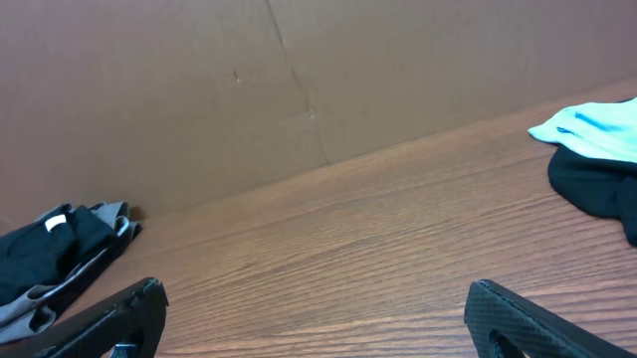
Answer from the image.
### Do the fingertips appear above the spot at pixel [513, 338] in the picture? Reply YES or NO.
YES.

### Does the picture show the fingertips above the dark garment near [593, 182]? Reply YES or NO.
NO.

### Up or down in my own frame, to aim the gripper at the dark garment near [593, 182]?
It's down in the gripper's frame.

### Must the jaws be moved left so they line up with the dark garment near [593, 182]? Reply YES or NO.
NO

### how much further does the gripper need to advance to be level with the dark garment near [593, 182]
22.9 centimeters ahead.

